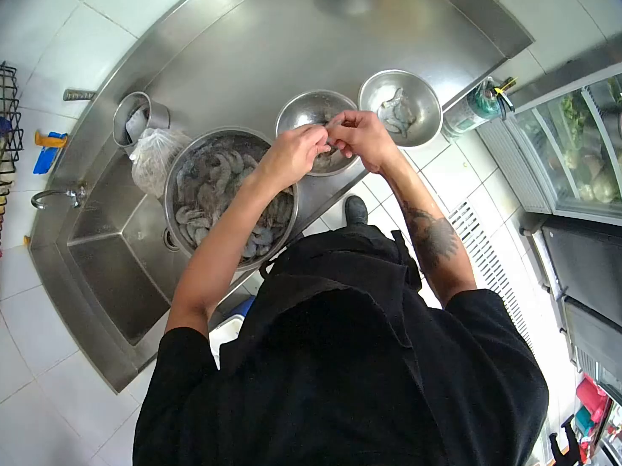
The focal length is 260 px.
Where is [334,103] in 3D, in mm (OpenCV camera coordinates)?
(55, -301, 557)

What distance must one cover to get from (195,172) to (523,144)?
1454 millimetres

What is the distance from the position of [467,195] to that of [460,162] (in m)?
0.200

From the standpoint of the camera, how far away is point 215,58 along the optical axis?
61.1cm

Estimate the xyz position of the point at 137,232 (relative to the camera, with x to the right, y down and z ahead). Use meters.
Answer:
(-0.811, -0.012, 1.033)

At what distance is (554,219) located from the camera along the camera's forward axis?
1.086 meters

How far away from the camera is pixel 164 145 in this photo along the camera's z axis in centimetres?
53.0

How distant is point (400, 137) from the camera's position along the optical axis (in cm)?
58.8

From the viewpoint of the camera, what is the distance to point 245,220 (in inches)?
14.56

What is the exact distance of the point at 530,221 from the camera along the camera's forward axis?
1210mm

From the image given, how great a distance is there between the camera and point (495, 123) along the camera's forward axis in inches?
41.61

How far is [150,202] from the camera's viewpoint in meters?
1.032

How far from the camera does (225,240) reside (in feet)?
1.179

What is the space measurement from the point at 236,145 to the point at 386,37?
21.74 inches

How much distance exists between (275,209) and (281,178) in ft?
0.578

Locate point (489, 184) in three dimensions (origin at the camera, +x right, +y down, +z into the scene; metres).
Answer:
(1.104, -0.311, 1.330)

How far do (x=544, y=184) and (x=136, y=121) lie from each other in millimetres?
1763

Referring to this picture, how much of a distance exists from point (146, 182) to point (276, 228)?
35.6cm
